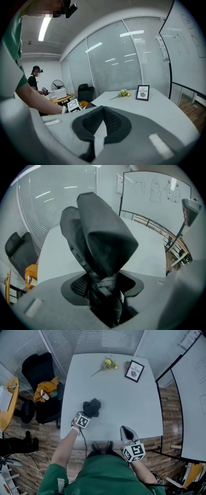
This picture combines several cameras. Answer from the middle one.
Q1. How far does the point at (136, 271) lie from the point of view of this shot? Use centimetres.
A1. Maybe 14.7 cm.

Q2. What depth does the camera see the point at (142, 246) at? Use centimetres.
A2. Estimated at 23.4 cm.

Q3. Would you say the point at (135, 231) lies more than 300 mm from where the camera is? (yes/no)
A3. Yes.

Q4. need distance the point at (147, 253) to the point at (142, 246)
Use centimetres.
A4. Approximately 4.9 cm.

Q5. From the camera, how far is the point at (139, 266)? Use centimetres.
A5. Its depth is about 15.8 cm.

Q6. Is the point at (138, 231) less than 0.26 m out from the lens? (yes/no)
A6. No.

